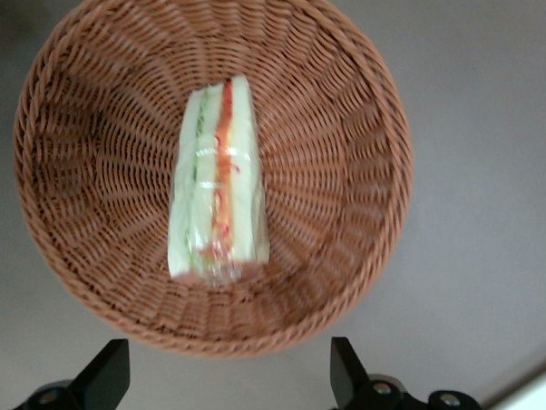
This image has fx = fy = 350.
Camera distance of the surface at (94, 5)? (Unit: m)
That's 0.236 m.

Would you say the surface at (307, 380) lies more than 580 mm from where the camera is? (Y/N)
N

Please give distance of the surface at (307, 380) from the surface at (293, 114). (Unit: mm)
I get 264 mm.

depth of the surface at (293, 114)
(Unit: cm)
About 29.1 cm from the camera.

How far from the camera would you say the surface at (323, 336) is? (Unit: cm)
The camera is 34.6 cm from the surface at (323, 336).

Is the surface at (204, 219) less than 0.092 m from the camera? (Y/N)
N

